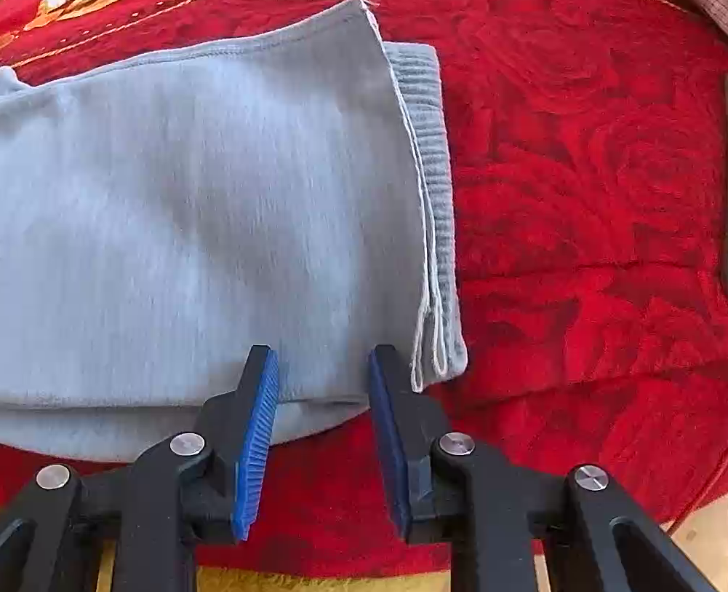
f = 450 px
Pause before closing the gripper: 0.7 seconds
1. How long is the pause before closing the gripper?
0.7 seconds
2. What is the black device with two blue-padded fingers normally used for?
Gripping and picking up objects
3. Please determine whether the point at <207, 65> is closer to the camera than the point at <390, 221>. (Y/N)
N
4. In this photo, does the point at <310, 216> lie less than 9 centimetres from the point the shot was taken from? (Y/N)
N
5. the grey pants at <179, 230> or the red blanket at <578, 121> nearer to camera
the grey pants
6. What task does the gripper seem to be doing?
It seems to be folding or handling a grey garment.
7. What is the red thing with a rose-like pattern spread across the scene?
A red blanket or bedspread
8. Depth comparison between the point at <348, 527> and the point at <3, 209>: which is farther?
the point at <3, 209>
